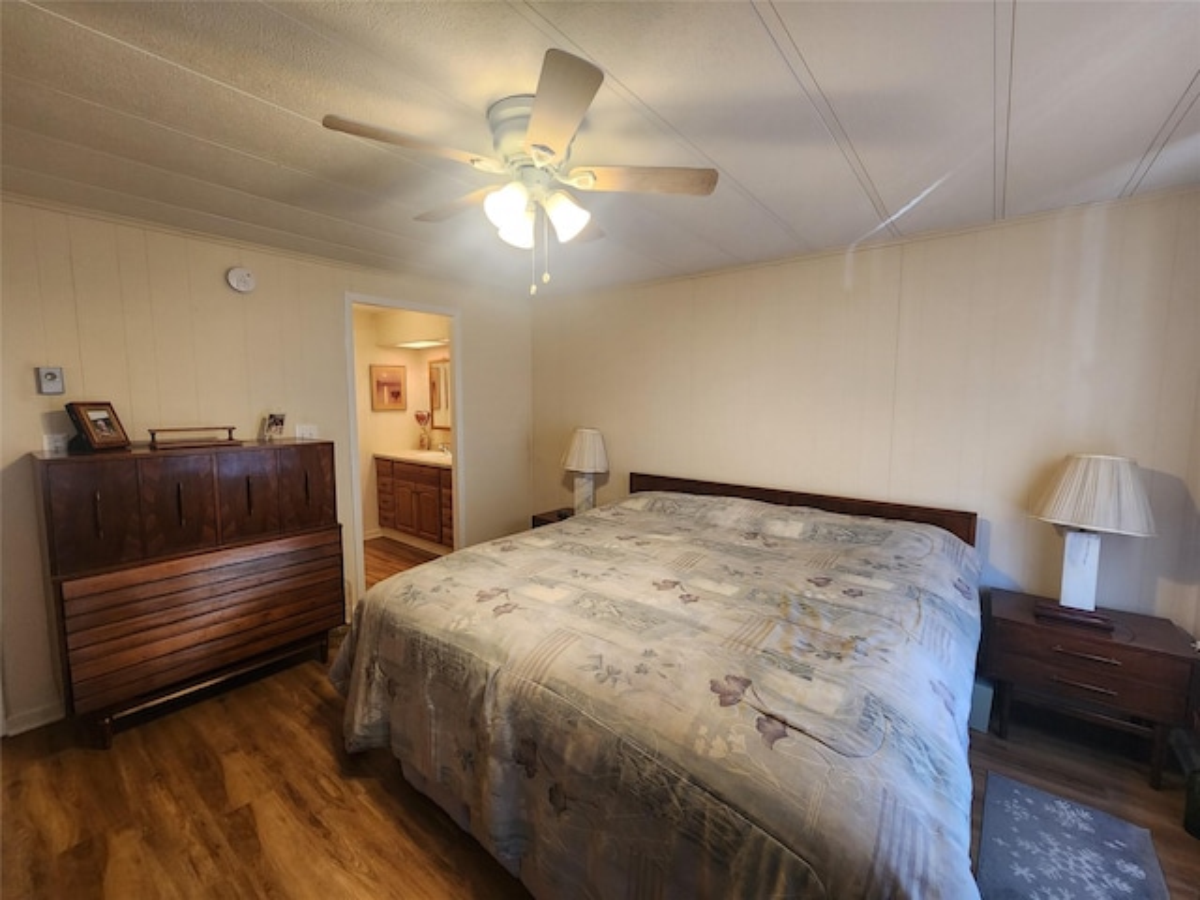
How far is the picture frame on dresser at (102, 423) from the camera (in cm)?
222.1
